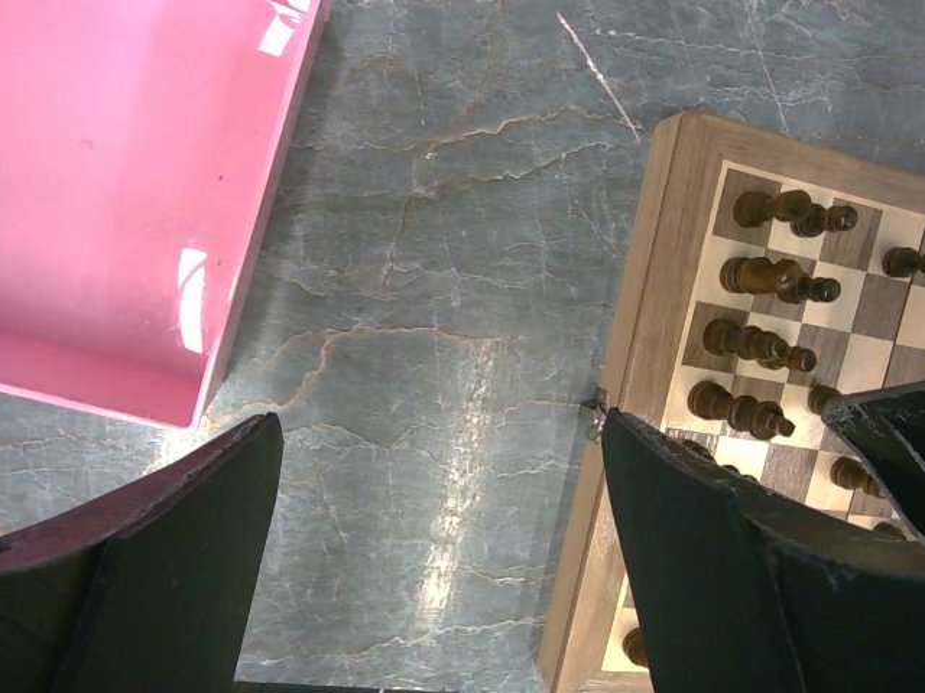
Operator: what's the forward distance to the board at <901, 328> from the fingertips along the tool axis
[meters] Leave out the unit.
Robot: 0.127
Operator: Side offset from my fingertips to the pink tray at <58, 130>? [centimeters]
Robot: 14.9 left
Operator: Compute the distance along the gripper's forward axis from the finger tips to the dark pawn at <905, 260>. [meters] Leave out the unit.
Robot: 0.141
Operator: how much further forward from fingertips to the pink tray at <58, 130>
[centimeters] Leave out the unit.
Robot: 13.7
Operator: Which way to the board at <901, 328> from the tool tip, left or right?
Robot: right
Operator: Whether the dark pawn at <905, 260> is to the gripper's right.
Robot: yes
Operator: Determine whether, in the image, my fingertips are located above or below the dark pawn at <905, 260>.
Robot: below
